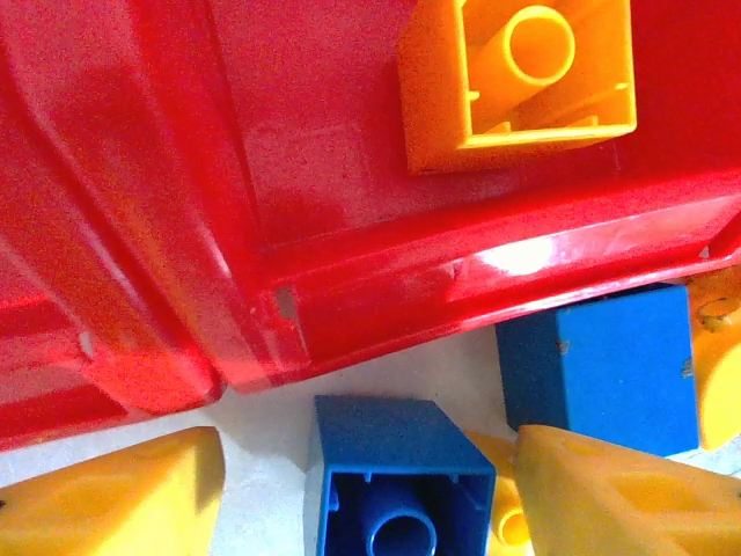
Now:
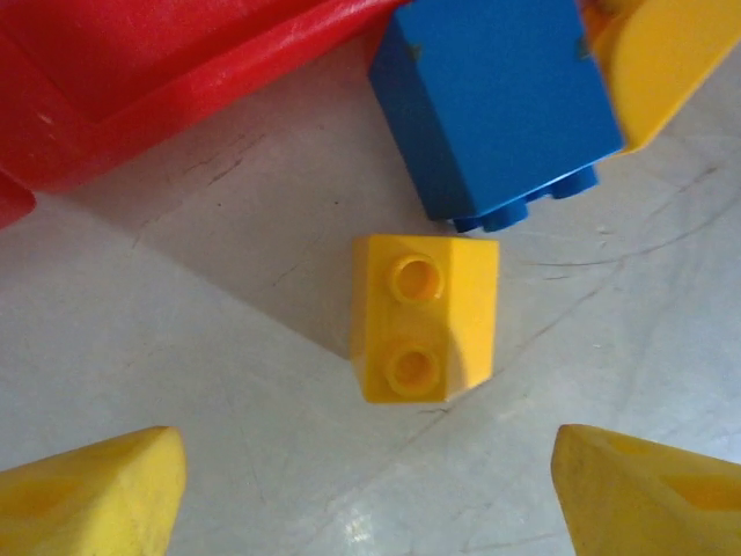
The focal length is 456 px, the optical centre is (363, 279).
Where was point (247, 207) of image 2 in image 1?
[363, 380]
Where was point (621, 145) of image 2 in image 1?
[697, 446]
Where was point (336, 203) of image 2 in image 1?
[436, 393]
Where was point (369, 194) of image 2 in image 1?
[466, 392]
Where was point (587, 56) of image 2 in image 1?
[689, 374]
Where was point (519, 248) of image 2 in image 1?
hidden
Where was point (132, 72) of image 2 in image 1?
[357, 336]
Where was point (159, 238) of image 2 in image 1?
[282, 389]
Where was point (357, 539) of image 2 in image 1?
out of view
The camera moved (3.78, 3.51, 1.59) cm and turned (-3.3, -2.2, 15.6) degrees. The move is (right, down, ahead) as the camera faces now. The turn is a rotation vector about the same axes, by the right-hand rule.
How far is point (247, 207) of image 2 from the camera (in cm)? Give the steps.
In image 1: (363, 380)
Lens distortion: small
Corrected for the turn = (363, 380) rotated by (3.3, 2.2, -15.6) degrees = (404, 347)
Disparity in x = 404 - 247 = 157 px
Pixels from centre = 404 - 363 = 41 px
Depth = (focal length * move right - pixels from centre * move ahead) / disparity = (456 * 3.78 - 41 * 1.59) / 157 = (1723.68 - 65.19) / 157 = 1658.49 / 157 = 10.6 cm
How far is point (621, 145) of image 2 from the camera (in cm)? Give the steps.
In image 1: (697, 446)
Lens distortion: small
Corrected for the turn = (697, 446) rotated by (3.3, 2.2, -15.6) degrees = (750, 323)
Disparity in y = 323 - 145 = 178 px
Pixels from centre = 323 - 279 = 44 px
Depth = (focal length * move down - pixels from centre * move ahead) / disparity = (456 * 3.51 - 44 * 1.59) / 178 = (1600.56 - 69.96) / 178 = 1530.6 / 178 = 8.6 cm
